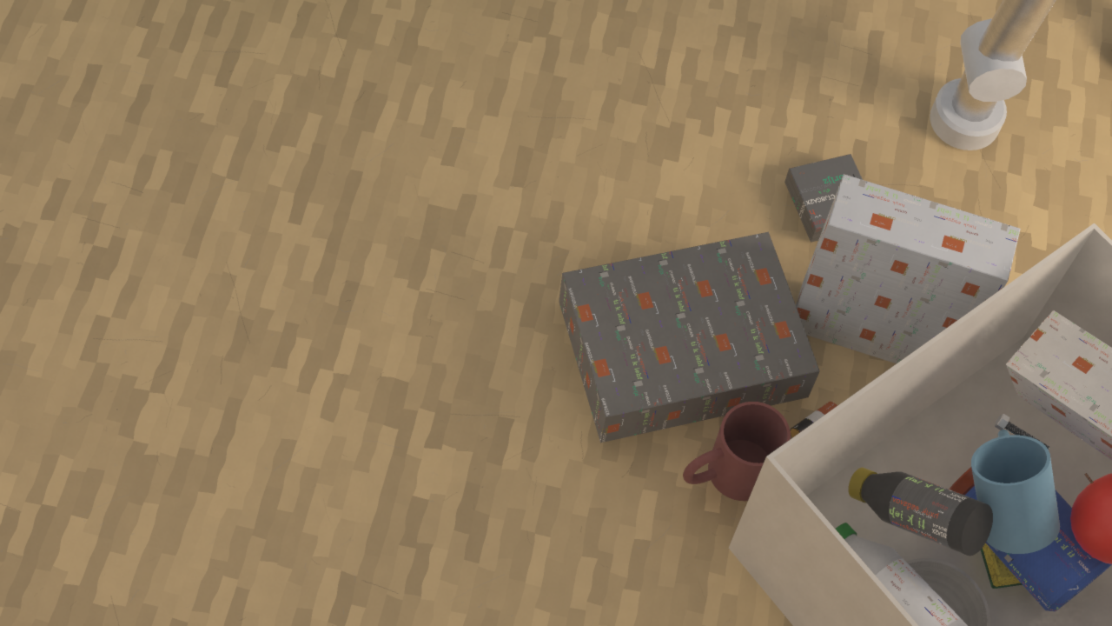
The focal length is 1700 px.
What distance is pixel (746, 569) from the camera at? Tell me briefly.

Seen from the camera, pixel (746, 569) lies at a depth of 162 centimetres.

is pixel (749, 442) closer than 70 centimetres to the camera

No

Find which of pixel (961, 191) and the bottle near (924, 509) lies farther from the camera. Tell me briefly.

Given pixel (961, 191) and the bottle near (924, 509), the farther one from the lens is pixel (961, 191).

